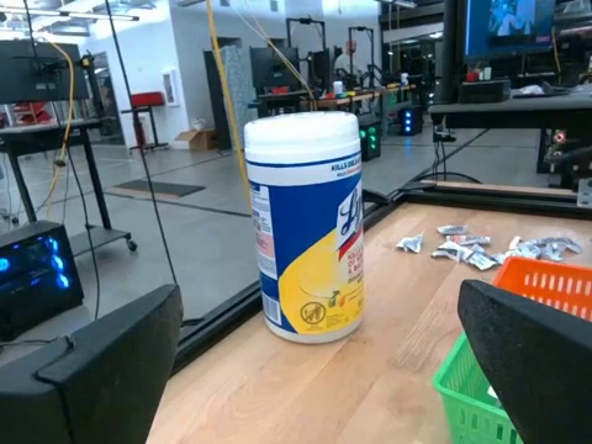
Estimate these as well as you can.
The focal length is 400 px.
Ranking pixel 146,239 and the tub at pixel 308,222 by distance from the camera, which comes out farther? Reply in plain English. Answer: Of pixel 146,239 and the tub at pixel 308,222, the one sitting further away is pixel 146,239.
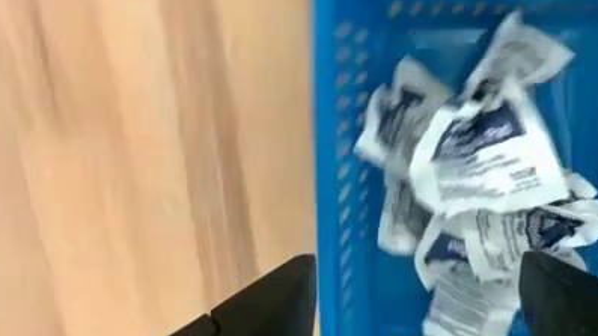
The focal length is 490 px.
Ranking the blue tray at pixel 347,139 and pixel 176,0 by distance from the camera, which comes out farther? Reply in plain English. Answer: Of the blue tray at pixel 347,139 and pixel 176,0, the one sitting further away is pixel 176,0.
